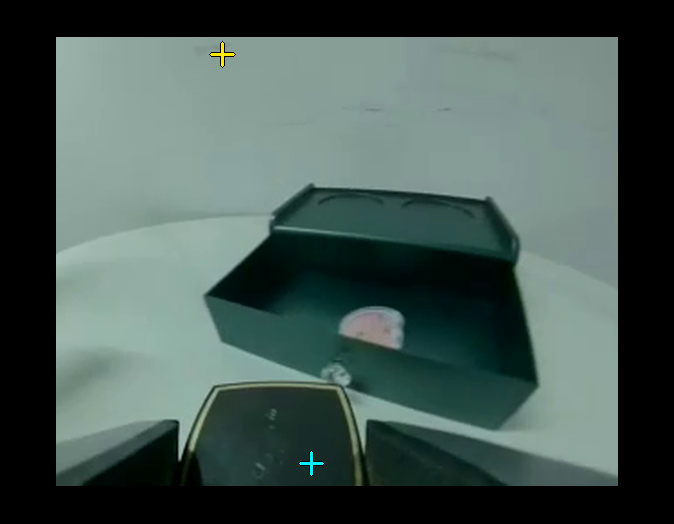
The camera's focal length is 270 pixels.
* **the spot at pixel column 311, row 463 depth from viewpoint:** 2.9 inches
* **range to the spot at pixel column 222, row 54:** 14.7 inches
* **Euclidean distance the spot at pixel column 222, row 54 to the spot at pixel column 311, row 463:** 21.4 inches
